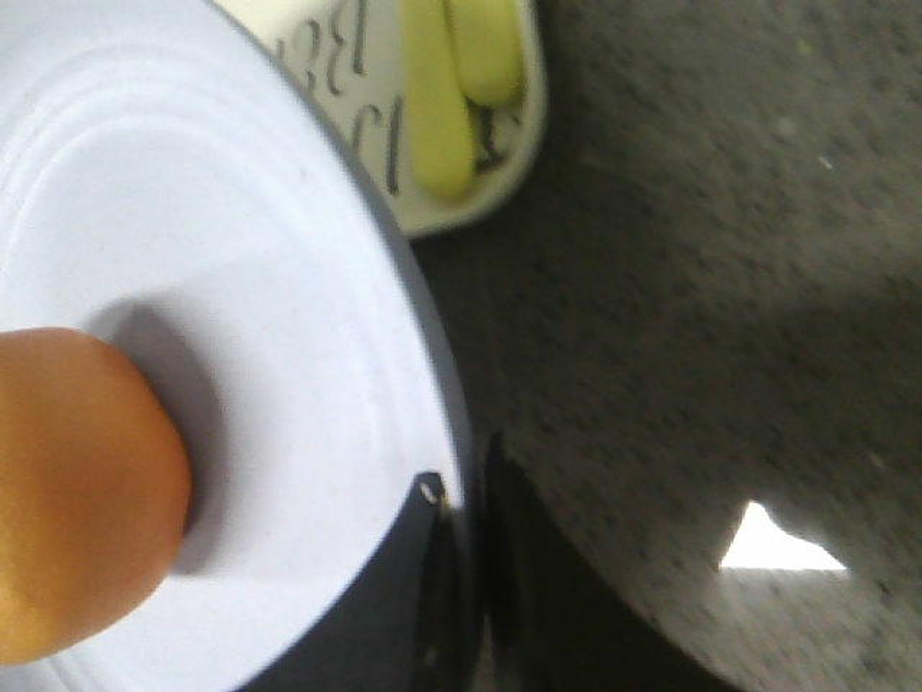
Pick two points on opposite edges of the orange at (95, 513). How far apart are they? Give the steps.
Real size ~ 6.0 cm
Opposite edges: (95, 339), (95, 632)
Size in the image = 632 - 339 = 293 px
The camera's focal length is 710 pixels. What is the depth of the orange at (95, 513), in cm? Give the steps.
Distance = focal length * real size / size in the image = 710 * 6.0 / 293 = 14.5 cm
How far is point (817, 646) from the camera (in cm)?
15.8
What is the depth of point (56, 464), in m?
0.129
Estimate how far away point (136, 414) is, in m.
0.149
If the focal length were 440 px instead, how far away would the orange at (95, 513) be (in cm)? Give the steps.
Distance = focal length * real size / size in the image = 440 * 6.0 / 293 = 9.0 cm
